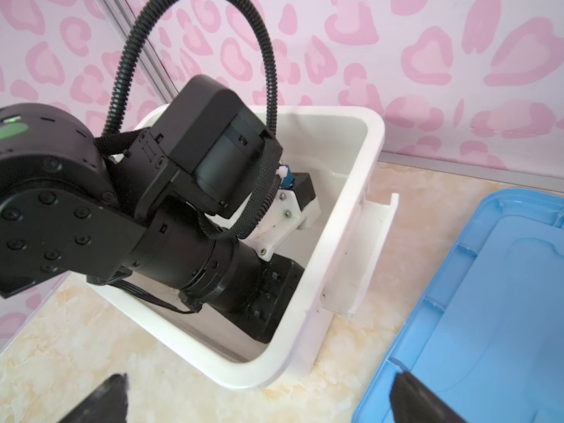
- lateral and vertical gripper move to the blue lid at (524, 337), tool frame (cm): right: 24.9, down: 10.6
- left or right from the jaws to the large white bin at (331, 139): right
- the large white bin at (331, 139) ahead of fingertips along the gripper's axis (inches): 8.6
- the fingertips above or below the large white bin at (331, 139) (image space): below
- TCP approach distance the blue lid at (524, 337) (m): 0.120
